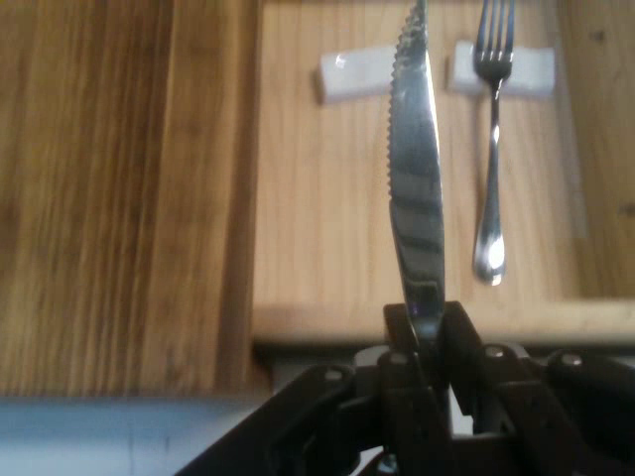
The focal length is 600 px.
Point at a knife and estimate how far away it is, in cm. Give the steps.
Pixel: (413, 136)
Endpoints: (389, 172), (439, 169)
Size in the image = sqrt((439 - 389)^2 + (172 - 169)^2) = 50 px
Actual size ≈ 1.3 cm
Distance = focal length * actual size / size in the image = 600 * 1.3 / 50 = 15.6 cm
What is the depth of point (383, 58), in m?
0.46
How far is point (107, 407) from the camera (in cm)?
30.3
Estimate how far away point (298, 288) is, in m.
0.42
